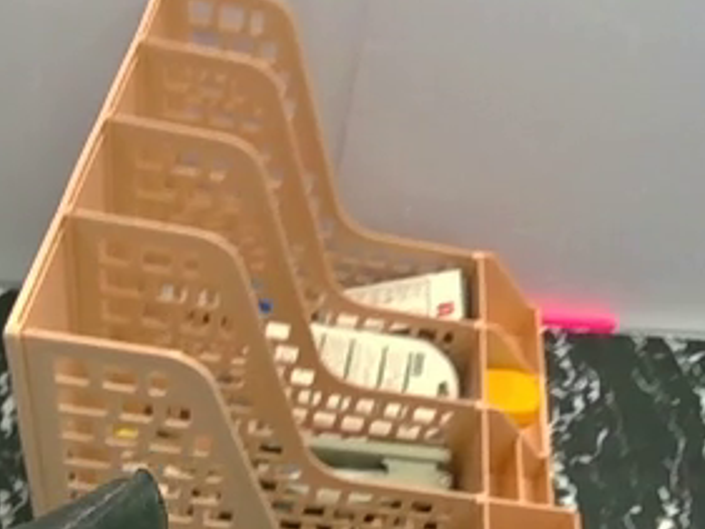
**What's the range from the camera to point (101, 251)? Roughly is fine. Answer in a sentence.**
Point (101, 251) sits 50 cm from the camera.

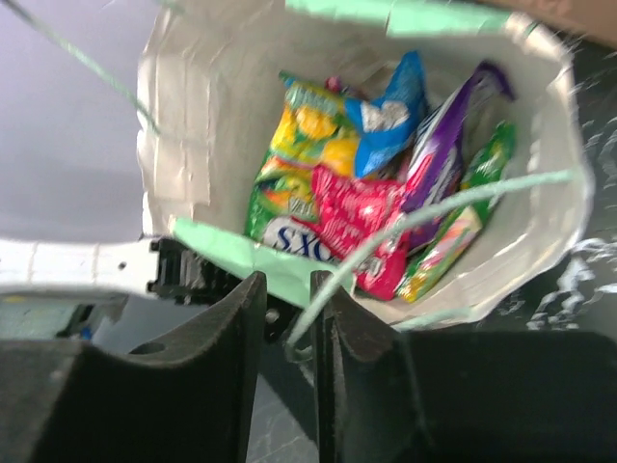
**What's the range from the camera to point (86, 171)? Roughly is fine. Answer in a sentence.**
Point (86, 171) sits 63 cm from the camera.

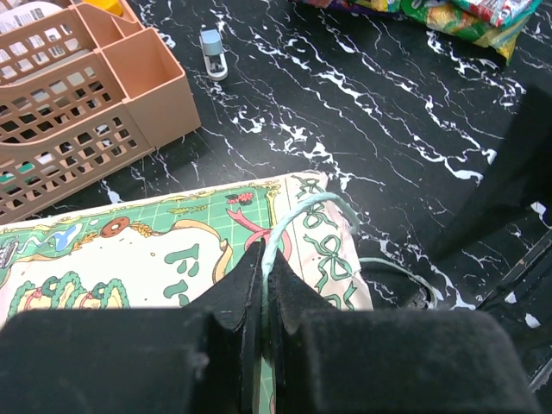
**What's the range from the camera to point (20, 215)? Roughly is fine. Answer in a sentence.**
Point (20, 215) sits 37 cm from the camera.

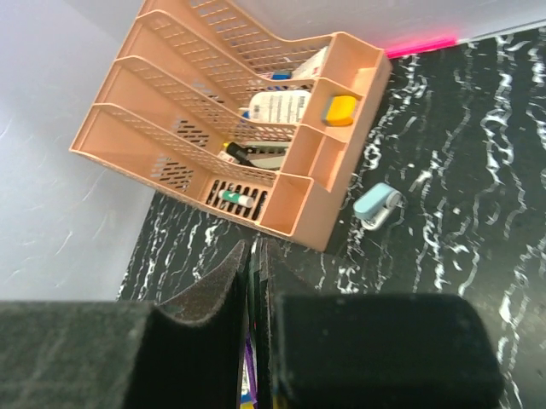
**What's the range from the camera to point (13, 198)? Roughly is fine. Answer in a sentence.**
Point (13, 198) sits 66 cm from the camera.

